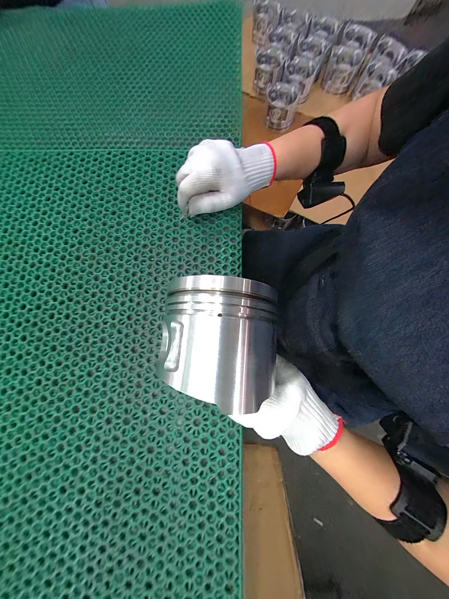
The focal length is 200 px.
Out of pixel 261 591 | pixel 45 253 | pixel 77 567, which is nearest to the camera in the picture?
pixel 77 567

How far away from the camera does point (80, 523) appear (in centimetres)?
21.5

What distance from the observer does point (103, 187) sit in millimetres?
302

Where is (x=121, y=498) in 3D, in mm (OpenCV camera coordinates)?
(-115, 222, 221)

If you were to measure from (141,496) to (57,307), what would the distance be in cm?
25.0

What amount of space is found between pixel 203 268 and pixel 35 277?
0.23 meters

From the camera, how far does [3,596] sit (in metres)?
0.20

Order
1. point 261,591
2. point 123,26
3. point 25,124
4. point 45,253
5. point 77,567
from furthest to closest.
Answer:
point 261,591 → point 123,26 → point 25,124 → point 45,253 → point 77,567

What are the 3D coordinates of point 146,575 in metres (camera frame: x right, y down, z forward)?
(-0.082, 0.288, 0.208)

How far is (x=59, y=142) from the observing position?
0.32 m

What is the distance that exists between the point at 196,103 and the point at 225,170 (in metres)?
0.22

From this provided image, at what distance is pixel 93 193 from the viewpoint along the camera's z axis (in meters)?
0.30

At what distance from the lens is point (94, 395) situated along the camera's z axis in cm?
24.3

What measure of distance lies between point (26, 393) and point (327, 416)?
348mm

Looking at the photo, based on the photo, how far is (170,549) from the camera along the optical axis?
0.694ft

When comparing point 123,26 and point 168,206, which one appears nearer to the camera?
point 168,206

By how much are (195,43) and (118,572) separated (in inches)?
30.51

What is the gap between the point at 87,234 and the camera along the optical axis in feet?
0.94

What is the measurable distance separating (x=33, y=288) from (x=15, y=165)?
0.685 feet

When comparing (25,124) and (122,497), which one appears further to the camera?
(25,124)

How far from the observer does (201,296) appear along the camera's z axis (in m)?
0.19

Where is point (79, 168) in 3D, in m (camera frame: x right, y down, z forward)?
(-0.225, -0.203, 0.308)
